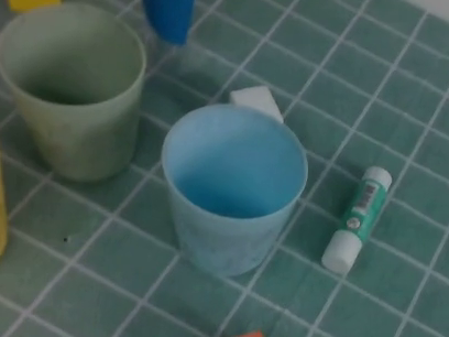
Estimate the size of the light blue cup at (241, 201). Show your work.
Real size ~ 9.7 cm
Edges: (223, 104), (254, 267)
Size in pixels = sqrt((254 - 223)**2 + (267 - 104)**2) = 166 px
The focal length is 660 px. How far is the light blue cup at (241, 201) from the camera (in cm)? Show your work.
Depth = focal length * real size / size in pixels = 660 * 9.7 / 166 = 38.6 cm
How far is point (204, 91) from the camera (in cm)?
48.3
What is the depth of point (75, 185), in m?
0.422
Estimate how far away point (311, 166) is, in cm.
47.1
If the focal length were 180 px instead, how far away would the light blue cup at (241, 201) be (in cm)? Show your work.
Depth = focal length * real size / size in pixels = 180 * 9.7 / 166 = 10.5 cm
